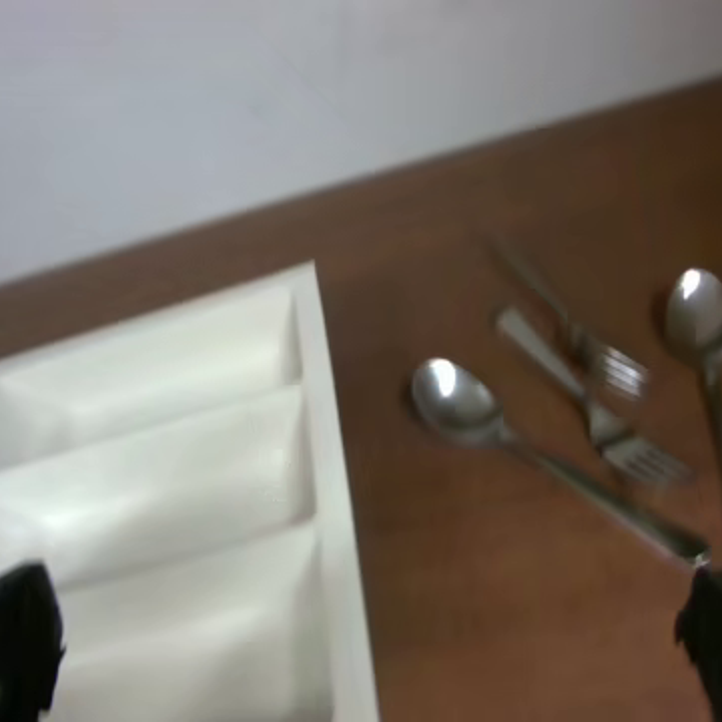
Q: Is the metal utensil at x=636, y=458's pixel x-coordinate greater than half the image width?
A: yes
Q: A crop window starts centred on the image; to bring it closer to the metal utensil at x=636, y=458, should it slide right or left?
A: right
